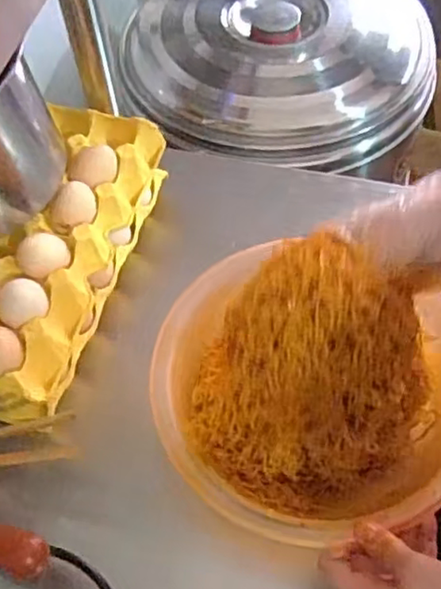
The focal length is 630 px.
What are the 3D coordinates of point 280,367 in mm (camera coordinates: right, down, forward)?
(34, 41, 355)

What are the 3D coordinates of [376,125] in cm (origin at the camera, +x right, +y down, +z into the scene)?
(18.7, -20.2, 77.3)

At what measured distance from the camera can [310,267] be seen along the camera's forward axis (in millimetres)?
347

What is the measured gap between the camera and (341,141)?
766 millimetres

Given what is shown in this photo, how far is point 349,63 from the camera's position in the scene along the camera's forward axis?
2.653 ft

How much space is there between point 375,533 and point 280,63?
1.891ft

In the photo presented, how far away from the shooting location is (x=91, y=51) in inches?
23.46

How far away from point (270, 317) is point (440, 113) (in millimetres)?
1105

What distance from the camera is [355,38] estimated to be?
0.83 m

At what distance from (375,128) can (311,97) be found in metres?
0.09

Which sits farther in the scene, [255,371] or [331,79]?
[331,79]

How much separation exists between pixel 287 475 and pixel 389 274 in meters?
0.19

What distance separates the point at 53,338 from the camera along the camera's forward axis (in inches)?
19.72

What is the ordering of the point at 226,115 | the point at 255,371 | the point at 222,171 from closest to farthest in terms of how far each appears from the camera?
1. the point at 255,371
2. the point at 222,171
3. the point at 226,115

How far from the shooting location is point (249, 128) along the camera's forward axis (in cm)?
75.5

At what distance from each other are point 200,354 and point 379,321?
0.18 m

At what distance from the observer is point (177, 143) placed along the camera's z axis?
2.515 feet

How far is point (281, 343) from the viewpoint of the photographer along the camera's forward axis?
0.35m

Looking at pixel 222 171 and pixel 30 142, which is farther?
pixel 222 171

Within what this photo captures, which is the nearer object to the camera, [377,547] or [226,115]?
[377,547]

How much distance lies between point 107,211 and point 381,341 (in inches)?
11.47

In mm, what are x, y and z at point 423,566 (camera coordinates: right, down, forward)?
(117, 156, 359)

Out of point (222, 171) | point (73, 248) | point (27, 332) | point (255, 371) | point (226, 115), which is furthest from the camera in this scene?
point (226, 115)
